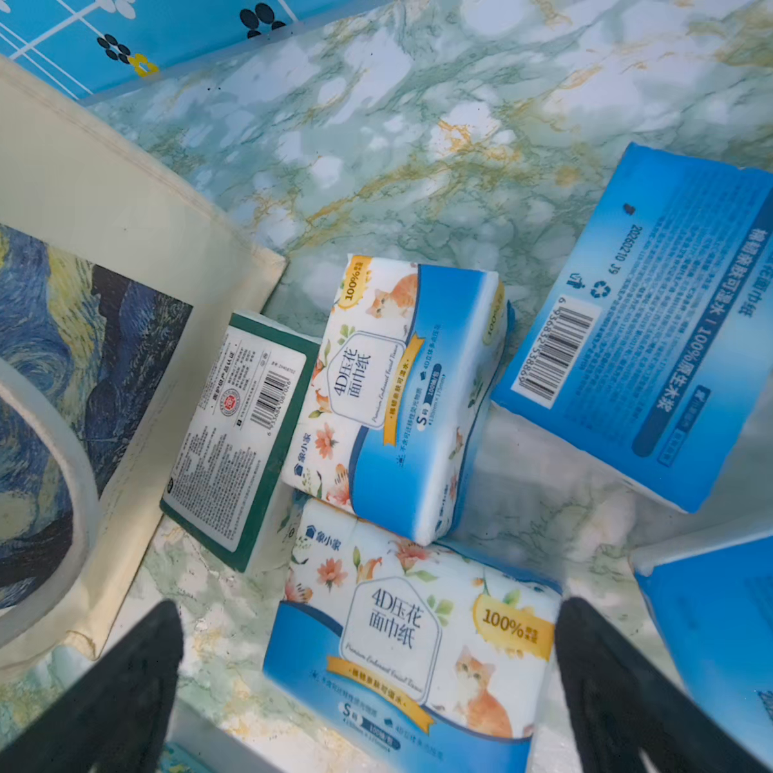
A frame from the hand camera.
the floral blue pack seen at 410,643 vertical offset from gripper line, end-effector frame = 0.101 m down
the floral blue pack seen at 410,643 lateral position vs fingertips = 0.023 m right
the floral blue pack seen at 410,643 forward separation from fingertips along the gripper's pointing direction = 0.064 m
